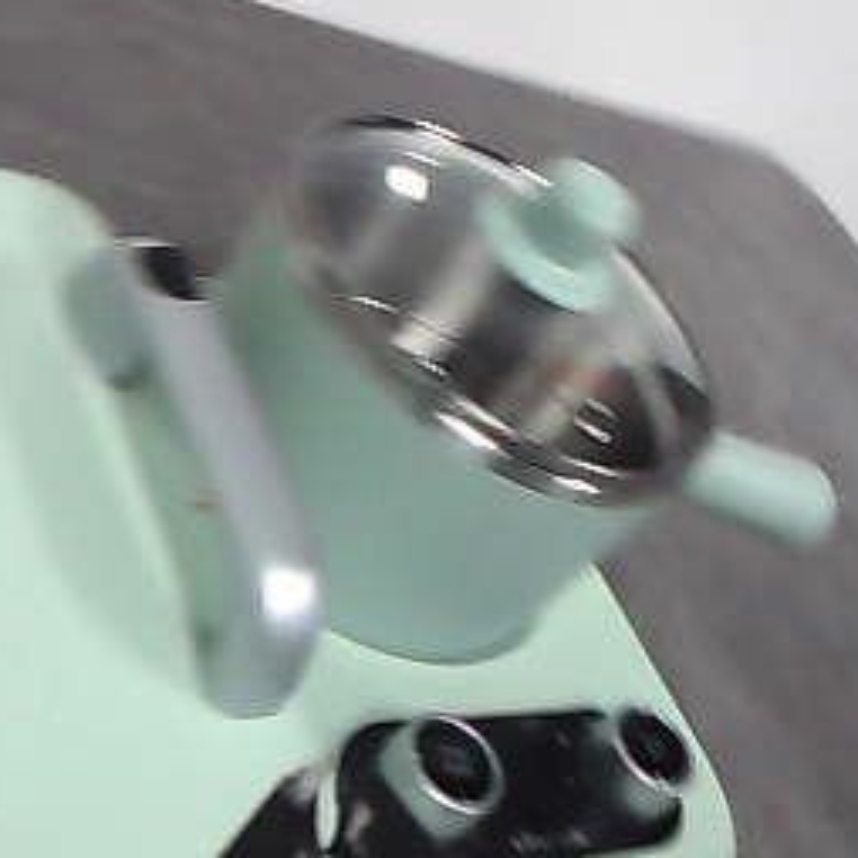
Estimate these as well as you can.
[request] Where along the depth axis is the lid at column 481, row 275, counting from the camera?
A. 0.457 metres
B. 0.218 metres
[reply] A
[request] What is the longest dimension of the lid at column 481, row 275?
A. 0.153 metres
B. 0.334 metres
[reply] A
